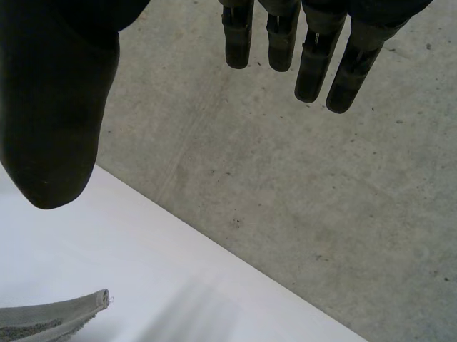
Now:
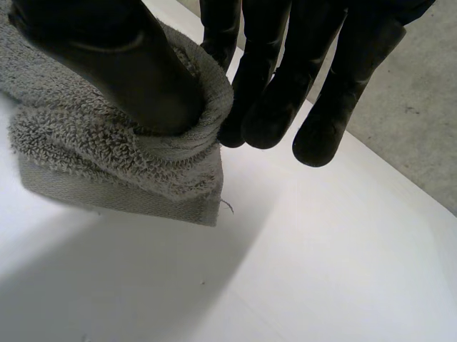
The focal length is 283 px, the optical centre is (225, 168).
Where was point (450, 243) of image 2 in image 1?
out of view
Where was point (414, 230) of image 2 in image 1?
out of view
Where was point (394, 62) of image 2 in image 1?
[297, 220]
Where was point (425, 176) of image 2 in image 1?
[349, 315]
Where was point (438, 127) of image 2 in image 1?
[345, 271]
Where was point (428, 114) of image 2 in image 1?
[335, 260]
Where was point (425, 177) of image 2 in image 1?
[348, 316]
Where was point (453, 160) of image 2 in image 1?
[365, 299]
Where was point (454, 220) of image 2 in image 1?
out of view
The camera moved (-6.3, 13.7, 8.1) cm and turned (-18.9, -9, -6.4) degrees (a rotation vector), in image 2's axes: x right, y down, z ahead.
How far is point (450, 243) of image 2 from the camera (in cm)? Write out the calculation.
In image 1: out of view, so can't triangulate
Estimated depth ~ 43.6 cm
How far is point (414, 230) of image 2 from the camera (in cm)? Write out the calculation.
In image 1: out of view, so can't triangulate
Estimated depth ~ 38.8 cm
